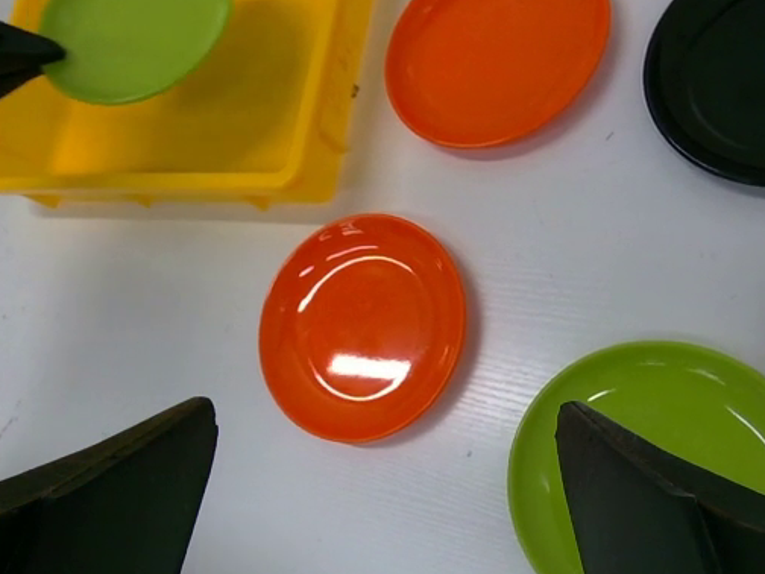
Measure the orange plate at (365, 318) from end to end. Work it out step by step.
Actual size ≈ 15.0 cm
Edges: (311, 431), (414, 225)
Apparent size = √((414 − 311)² + (431 − 225)²) = 230 px
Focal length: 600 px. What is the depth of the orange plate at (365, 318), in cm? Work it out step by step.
Depth = focal length × actual size ÷ apparent size = 600 × 15.0 ÷ 230 = 39.1 cm
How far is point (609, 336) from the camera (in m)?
0.34
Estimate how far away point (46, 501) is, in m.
0.08
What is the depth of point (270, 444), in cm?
41.3
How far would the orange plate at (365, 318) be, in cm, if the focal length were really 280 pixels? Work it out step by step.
Depth = focal length × actual size ÷ apparent size = 280 × 15.0 ÷ 230 = 18.3 cm
